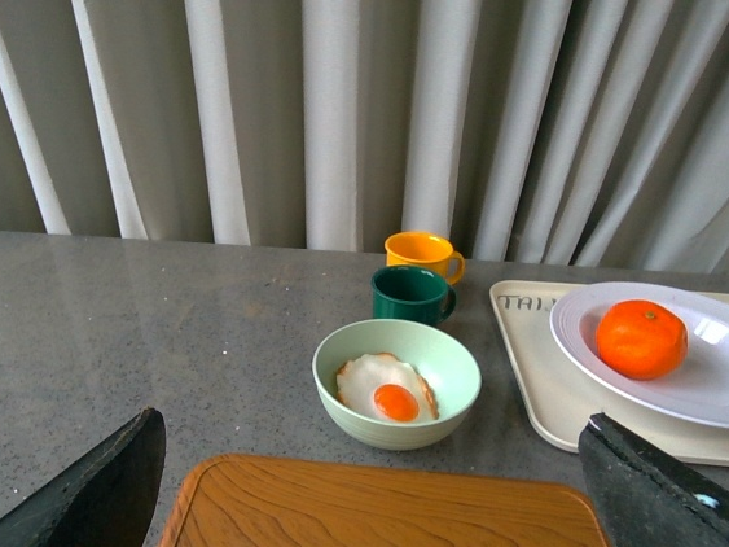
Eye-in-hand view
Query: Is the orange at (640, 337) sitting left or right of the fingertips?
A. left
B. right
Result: B
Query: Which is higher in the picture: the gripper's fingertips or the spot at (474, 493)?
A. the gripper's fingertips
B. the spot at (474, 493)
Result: A
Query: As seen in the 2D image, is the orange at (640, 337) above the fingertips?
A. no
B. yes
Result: B
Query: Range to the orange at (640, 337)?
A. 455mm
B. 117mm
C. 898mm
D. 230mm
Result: A
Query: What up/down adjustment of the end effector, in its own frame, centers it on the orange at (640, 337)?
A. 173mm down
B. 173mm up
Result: A
